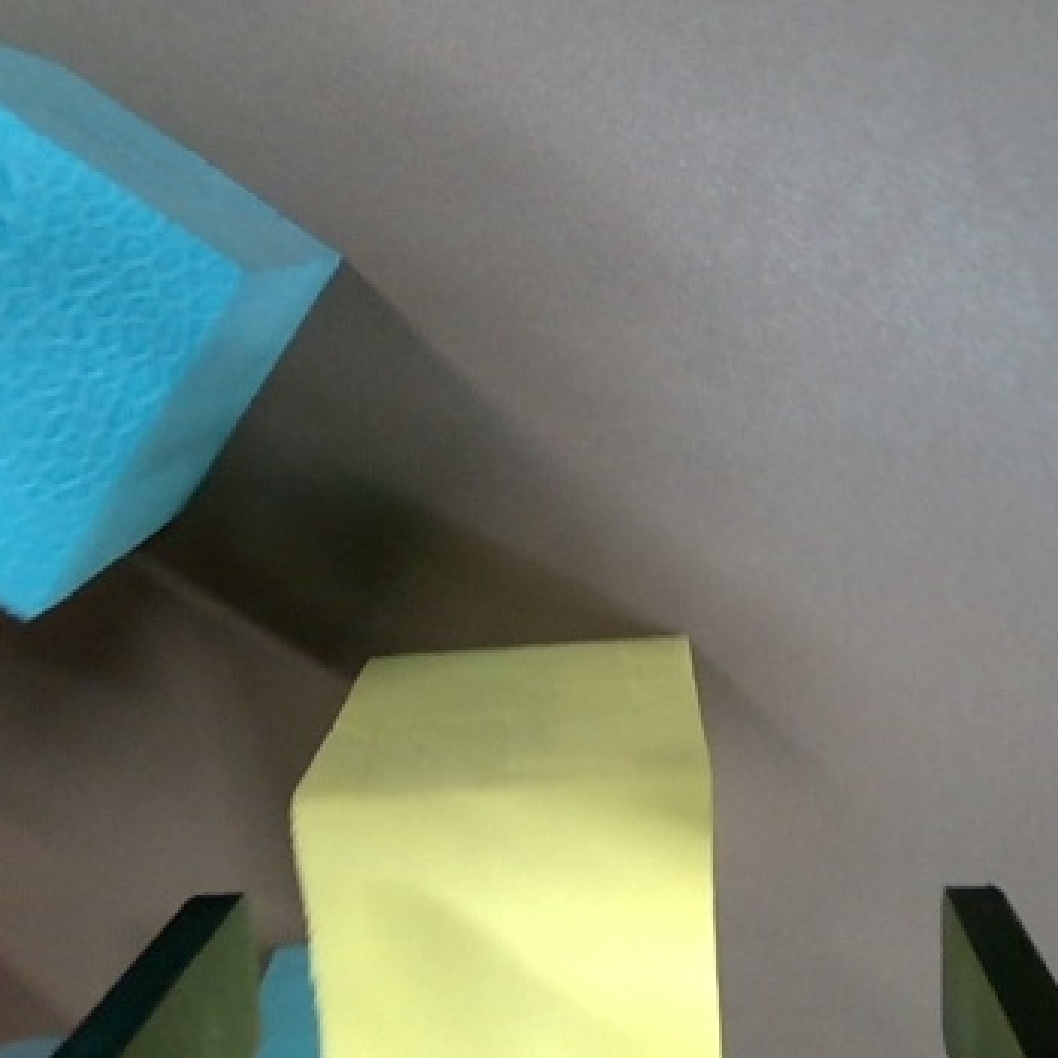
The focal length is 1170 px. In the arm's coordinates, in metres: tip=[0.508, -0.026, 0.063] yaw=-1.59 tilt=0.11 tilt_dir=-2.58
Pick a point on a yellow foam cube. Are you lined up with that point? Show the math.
Yellow foam cube: pixel (512, 878)
Going straight down, the gripper lands at: (601, 873)
Offset right in the picture ≈ -0.013 m
Offset up in the picture ≈ 0.000 m
Picture right, in the arm's axes = (cos(yaw), sin(yaw)) = (cos(-1.59), sin(-1.59)) = (-0.019, -1.000)
Picture up, in the arm's axes = (-sin(yaw), cos(yaw)) = (1.000, -0.019)
Move = offset right × picture right + offset up × picture up = -0.013 × (-0.019, -1.000) + 0.000 × (1.000, -0.019) = (0.000, 0.013) m
Target = tip + move = (0.508, -0.026) + (0.000, 0.013) = (0.508, -0.013) m
Distance to move = √(0.000² + 0.013²) = 0.013 m
Lined up (within 0.02 m)? 0.013 < 0.02, so yes
